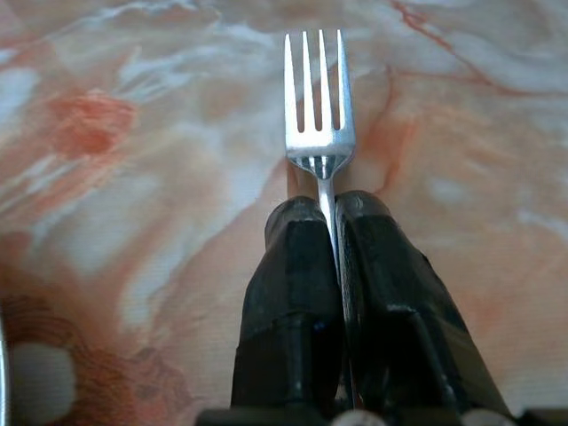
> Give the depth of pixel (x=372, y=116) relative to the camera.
152 mm from the camera.
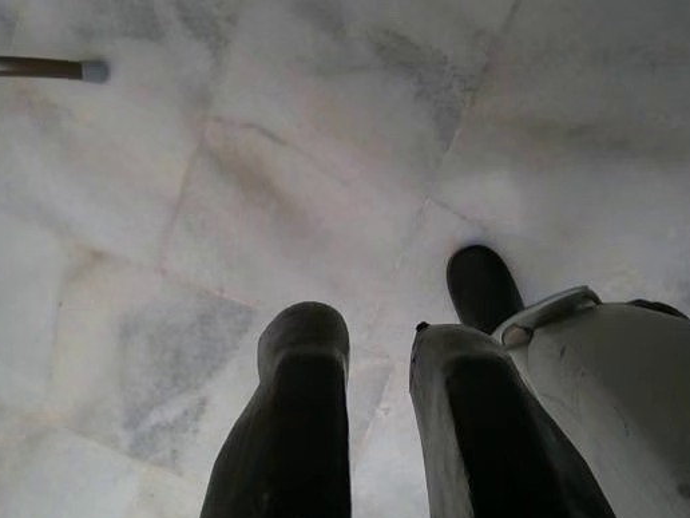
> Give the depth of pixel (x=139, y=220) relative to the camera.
693 mm from the camera.
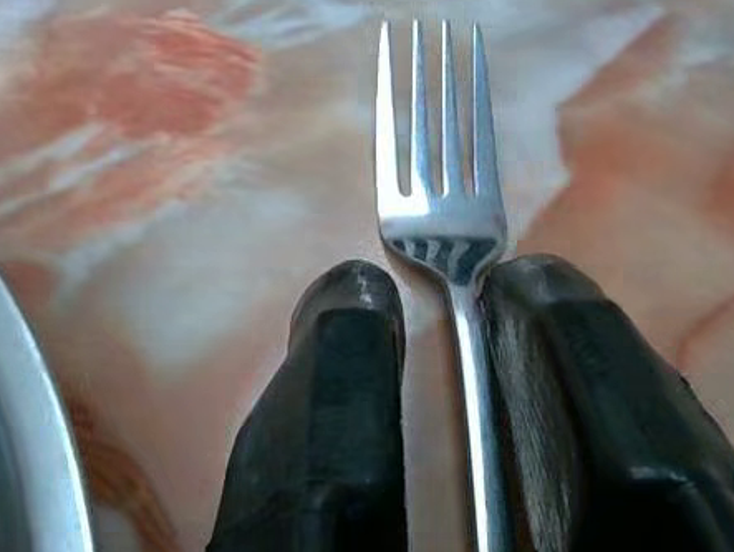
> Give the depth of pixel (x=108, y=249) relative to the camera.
120 mm from the camera.
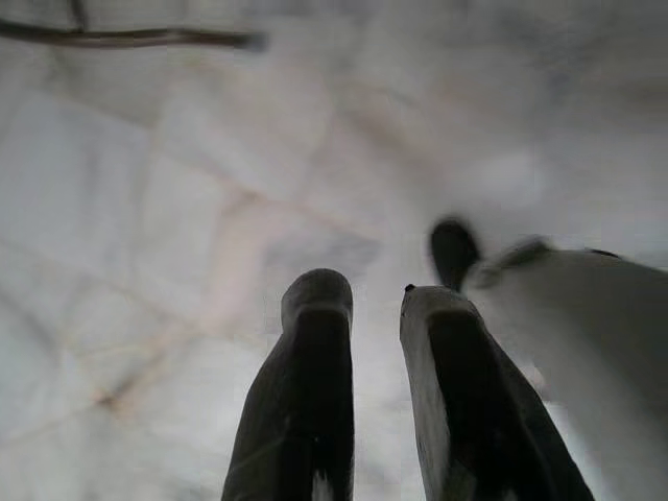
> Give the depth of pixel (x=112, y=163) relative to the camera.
783 mm from the camera.
